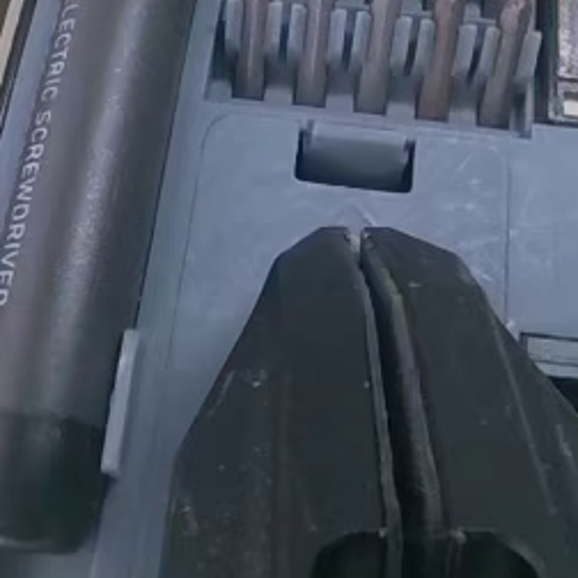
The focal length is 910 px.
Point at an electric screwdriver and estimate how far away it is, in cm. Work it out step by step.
Position in the image: (86, 163)
Edge pixels: (42, 93), (171, 118)
Apparent size = √((171 − 42)² + (118 − 93)²) = 131 px
Physical size ≈ 1.5 cm
Distance = focal length × physical size / apparent size = 910 × 1.5 / 131 = 10.4 cm
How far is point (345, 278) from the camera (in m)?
0.084
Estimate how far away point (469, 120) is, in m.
0.116
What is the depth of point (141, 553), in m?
0.091
